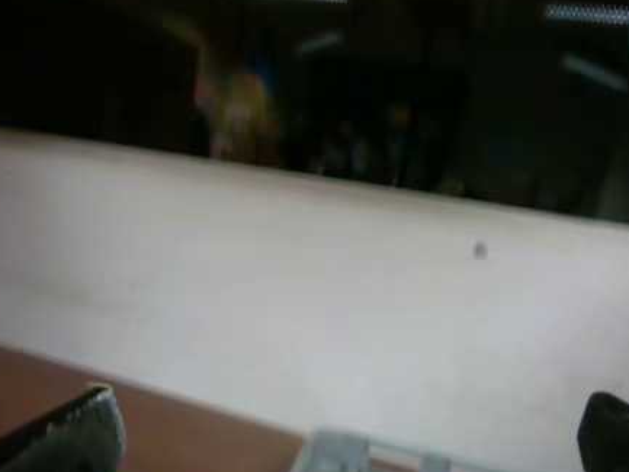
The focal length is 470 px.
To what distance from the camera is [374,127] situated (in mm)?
641

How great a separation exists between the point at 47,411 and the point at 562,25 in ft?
2.792

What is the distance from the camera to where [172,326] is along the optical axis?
0.782m

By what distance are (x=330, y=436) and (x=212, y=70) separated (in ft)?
1.735

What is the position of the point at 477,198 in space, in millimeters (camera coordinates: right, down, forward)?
(216, -50, 612)

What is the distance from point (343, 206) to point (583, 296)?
13.34 inches

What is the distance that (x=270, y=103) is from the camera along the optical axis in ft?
2.234

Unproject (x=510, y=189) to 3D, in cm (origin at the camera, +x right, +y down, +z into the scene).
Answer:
(25.5, -6.0, 59.8)

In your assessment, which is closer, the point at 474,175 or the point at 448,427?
the point at 474,175

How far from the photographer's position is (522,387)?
2.037 feet

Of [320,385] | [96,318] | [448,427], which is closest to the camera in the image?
[448,427]

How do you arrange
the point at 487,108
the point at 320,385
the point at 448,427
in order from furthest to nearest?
1. the point at 320,385
2. the point at 448,427
3. the point at 487,108

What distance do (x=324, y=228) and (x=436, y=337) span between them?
0.221 meters

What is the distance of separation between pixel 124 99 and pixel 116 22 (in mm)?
114

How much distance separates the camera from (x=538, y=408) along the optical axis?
0.617 meters

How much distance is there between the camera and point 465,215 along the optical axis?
62.0 cm

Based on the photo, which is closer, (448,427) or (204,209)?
(448,427)

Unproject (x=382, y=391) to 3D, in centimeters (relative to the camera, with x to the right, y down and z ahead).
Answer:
(10.1, 22.8, 68.2)

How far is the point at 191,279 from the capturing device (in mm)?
761

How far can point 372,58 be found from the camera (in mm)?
630

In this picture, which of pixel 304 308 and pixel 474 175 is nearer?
pixel 474 175

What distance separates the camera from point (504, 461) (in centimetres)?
63.8

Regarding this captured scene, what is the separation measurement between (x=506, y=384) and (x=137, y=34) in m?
0.742
